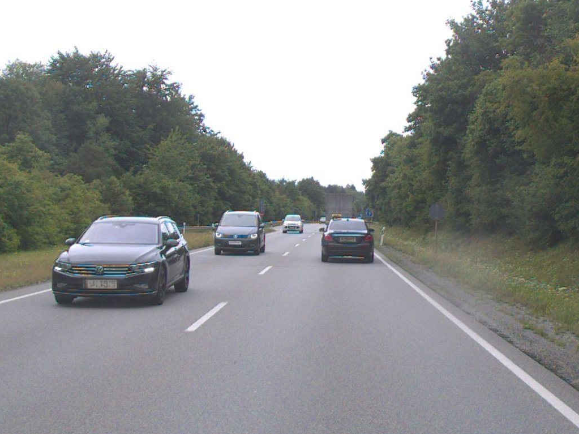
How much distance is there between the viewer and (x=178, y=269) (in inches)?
688

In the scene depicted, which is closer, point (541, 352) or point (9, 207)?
point (541, 352)

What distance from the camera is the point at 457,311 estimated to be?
14904mm

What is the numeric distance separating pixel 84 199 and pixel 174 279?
5408cm

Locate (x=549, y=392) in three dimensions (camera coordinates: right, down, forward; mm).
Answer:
(2310, 1483, 7980)

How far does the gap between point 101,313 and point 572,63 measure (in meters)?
11.9

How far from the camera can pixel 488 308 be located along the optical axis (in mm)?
15857

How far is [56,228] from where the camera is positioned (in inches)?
2049

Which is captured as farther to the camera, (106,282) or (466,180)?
(466,180)

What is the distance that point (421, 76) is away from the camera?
46682mm

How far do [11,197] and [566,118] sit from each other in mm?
34290

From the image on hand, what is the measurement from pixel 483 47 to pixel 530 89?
28085 mm

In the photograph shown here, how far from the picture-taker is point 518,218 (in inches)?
1277

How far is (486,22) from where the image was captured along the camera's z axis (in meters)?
46.3

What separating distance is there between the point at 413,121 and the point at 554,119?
5154 cm

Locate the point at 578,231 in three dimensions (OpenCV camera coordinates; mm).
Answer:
(8892, 412, 27613)

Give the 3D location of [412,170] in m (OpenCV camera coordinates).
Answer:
(9.18, -3.35, 67.57)

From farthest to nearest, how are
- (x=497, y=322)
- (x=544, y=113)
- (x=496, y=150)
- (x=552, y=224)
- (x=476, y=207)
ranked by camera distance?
(x=476, y=207) > (x=496, y=150) > (x=552, y=224) > (x=544, y=113) > (x=497, y=322)

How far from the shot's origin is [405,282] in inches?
853

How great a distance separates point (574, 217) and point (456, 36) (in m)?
24.0

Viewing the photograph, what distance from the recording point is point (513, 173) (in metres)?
30.4

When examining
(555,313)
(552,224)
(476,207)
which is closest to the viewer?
(555,313)
